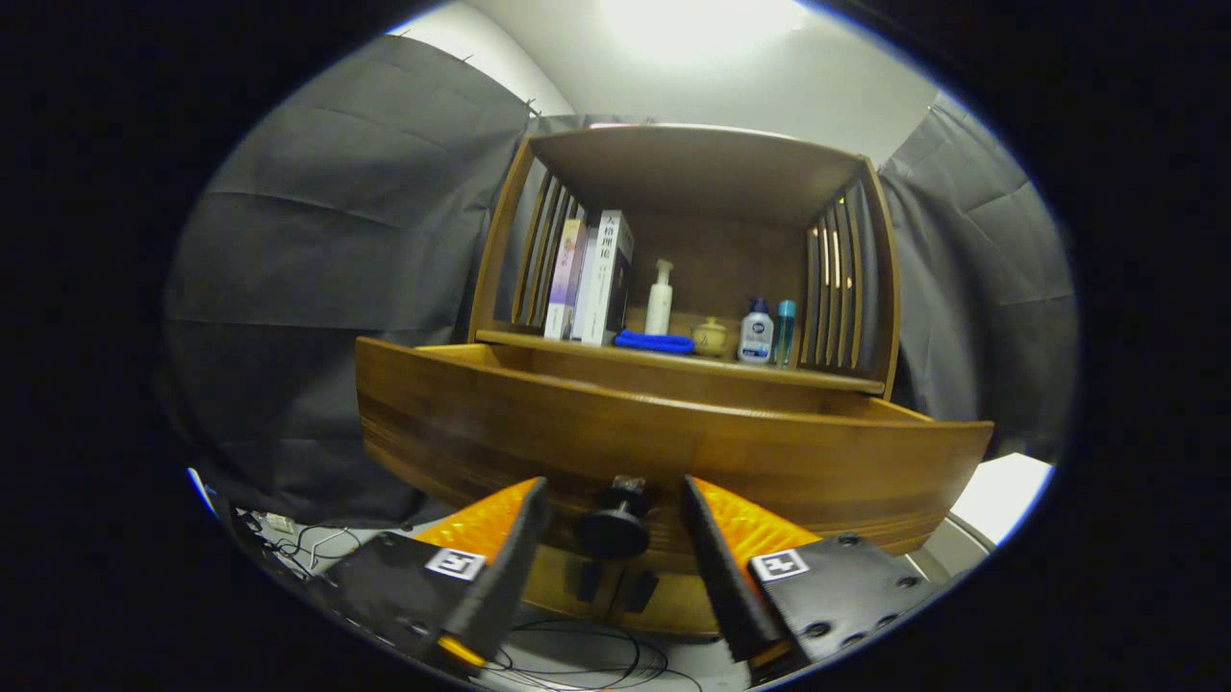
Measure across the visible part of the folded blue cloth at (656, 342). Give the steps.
Physical size ≈ 13.6 cm
Edge pixels: (614, 338), (693, 347)
Size in the image = √((693 - 614)² + (347 - 338)²) = 80 px
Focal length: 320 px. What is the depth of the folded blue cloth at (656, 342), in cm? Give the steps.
Distance from the camera = focal length × physical size / size in the image = 320 × 13.6 / 80 = 54.4 cm
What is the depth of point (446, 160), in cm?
77.5
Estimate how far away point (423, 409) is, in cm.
16.6
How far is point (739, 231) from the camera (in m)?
0.648
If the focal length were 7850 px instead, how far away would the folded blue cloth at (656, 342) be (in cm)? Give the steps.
Distance from the camera = focal length × physical size / size in the image = 7850 × 13.6 / 80 = 1334.5 cm
